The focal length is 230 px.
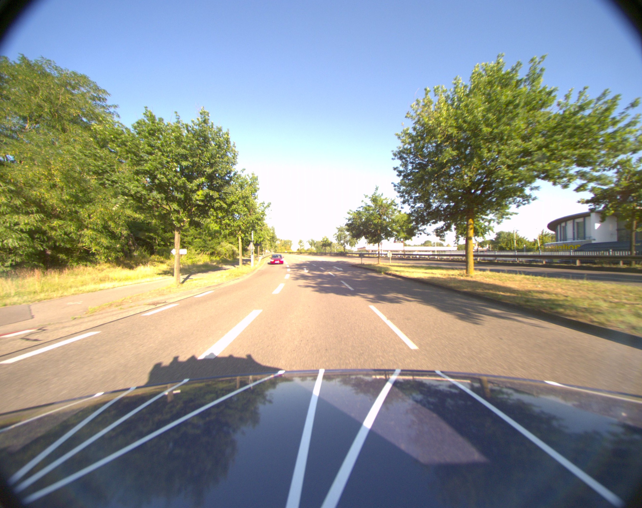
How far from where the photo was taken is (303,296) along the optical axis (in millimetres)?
9213

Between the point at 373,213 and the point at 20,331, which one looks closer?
the point at 20,331

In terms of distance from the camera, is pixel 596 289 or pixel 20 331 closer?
pixel 20 331

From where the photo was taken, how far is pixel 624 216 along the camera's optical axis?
13.1 meters

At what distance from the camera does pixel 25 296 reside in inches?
361

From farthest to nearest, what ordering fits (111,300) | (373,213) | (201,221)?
(373,213), (201,221), (111,300)

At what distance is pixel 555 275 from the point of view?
503 inches

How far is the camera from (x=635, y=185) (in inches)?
496

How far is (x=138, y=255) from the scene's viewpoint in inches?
971

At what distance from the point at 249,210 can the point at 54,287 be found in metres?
13.1

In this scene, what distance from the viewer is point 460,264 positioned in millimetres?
22662

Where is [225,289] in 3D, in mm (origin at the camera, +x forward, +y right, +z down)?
(12098, -5225, 1773)

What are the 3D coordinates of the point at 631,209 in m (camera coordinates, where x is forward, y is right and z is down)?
(12.71, 17.44, -2.65)

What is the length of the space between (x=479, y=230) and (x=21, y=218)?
33639 mm

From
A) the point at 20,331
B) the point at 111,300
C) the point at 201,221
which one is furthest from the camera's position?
the point at 201,221

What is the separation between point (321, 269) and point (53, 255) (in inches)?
777

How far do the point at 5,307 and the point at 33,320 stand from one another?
247cm

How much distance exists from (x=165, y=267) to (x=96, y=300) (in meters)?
13.5

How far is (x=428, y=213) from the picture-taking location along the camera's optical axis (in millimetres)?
14631

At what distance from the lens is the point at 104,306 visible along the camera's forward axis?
8.44 m

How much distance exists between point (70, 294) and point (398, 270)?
18.4 metres

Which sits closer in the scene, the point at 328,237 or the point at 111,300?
the point at 111,300

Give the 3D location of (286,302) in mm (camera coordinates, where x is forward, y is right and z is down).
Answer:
(8207, -1312, 1664)
